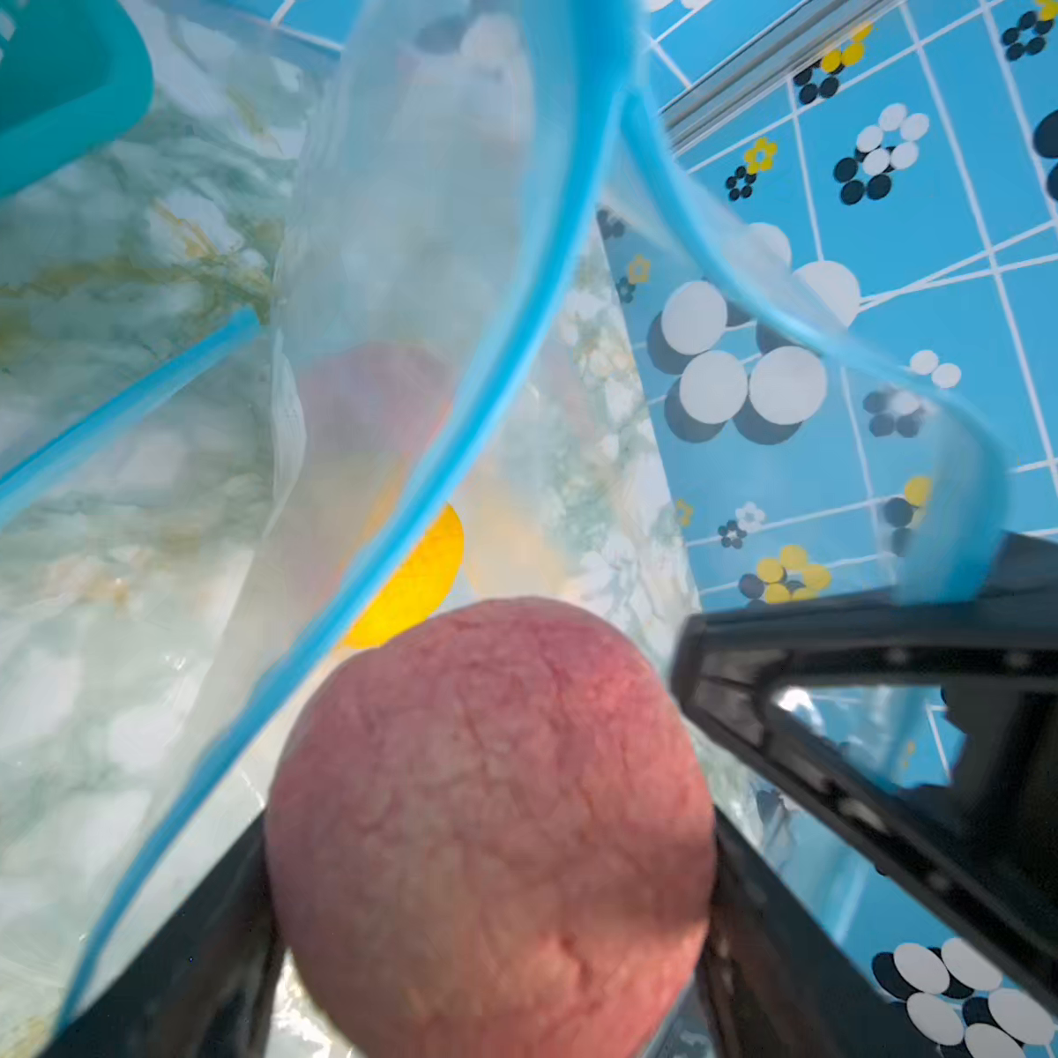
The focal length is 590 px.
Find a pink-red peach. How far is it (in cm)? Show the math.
Pixel: (490, 824)
Edge pixels: (265, 827), (714, 827)
Apparent size = 714 - 265 = 449 px
Real size ≈ 6.2 cm
Depth = focal length * real size / apparent size = 590 * 6.2 / 449 = 8.1 cm
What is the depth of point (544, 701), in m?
0.082
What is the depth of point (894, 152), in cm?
55.4
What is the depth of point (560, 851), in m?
0.076
